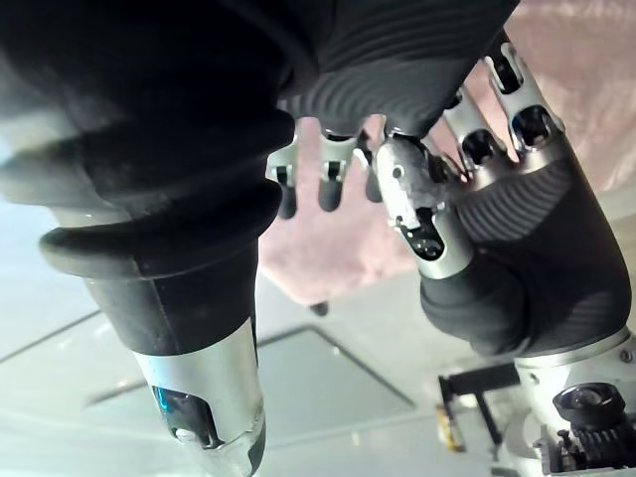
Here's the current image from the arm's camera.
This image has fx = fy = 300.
**What depth would a depth sensor at the camera report for point (181, 414) (centimetres)?**
8 cm.

**What depth would a depth sensor at the camera report for point (561, 189) (centimetres)?**
17 cm.

**What depth would a depth sensor at the camera report for point (547, 359) (centimetres)?**
17 cm.

**What depth would a depth sensor at the camera report for point (229, 401) (centimetres)?**
9 cm.

**What depth would a depth sensor at the camera report for point (618, 118) (centimetres)?**
26 cm.

**What depth would a depth sensor at the camera report for point (103, 286) (centimetres)?**
6 cm.

